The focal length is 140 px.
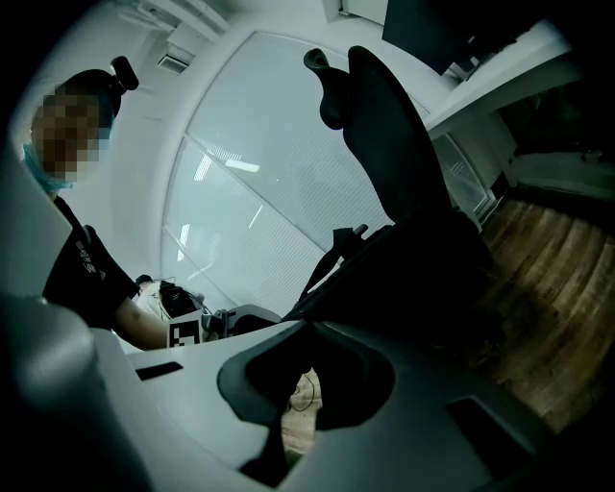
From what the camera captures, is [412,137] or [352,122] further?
[352,122]

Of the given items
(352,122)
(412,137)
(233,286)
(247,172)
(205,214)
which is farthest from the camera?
(233,286)

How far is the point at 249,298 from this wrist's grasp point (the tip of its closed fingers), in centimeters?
155.6

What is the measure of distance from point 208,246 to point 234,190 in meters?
0.70

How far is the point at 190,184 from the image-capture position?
1158 millimetres

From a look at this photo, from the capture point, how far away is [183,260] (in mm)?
1576

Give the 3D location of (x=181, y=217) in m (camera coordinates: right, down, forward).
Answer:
(-1.452, -0.331, 1.333)

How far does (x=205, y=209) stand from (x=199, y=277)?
0.92 meters

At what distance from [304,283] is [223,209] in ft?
3.13

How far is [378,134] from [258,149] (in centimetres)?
90.0

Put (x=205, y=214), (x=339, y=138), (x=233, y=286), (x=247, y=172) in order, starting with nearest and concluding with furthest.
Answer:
(x=339, y=138), (x=247, y=172), (x=205, y=214), (x=233, y=286)

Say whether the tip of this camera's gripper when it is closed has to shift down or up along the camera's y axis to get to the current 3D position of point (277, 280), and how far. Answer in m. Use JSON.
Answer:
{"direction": "down", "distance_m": 0.245}

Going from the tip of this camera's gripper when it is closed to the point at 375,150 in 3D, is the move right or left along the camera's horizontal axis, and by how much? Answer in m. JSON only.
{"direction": "right", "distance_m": 0.222}

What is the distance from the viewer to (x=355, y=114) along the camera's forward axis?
37.3cm

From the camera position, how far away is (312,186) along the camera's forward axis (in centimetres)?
92.6

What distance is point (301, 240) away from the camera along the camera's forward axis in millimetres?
1074

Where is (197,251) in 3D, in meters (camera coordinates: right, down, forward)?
(-1.261, 0.053, 1.421)

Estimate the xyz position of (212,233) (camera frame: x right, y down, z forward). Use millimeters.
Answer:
(-935, -124, 1274)

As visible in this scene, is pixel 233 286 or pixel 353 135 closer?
pixel 353 135

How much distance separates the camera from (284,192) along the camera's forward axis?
0.98m

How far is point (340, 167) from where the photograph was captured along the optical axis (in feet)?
2.76

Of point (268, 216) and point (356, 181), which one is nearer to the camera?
point (356, 181)

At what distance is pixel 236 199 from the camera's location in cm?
108.9

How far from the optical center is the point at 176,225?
1400 mm

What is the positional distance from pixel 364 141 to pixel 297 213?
0.66m

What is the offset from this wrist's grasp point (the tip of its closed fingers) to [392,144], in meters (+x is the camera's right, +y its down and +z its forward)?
(0.219, -0.310, 0.185)

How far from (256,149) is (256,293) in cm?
128.6
